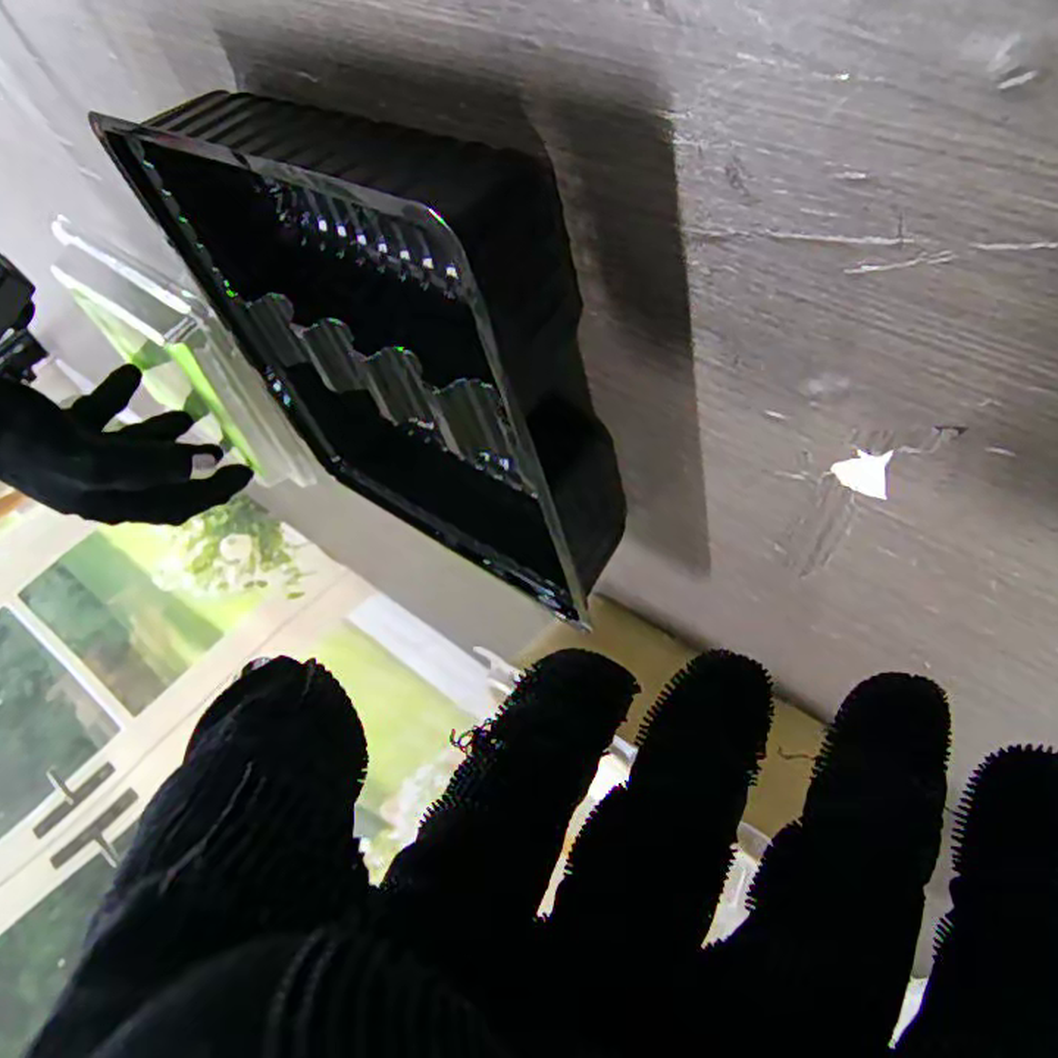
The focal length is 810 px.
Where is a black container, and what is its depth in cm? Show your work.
Position in the image: (423, 291)
Edges: (288, 103), (603, 565)
Apparent size = √((603 - 288)² + (565 - 103)²) = 559 px
Physical size ≈ 15.2 cm
Depth = focal length × physical size / apparent size = 810 × 15.2 / 559 = 22.0 cm
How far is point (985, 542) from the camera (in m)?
0.168
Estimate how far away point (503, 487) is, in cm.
27.1
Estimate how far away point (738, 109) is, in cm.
13.2
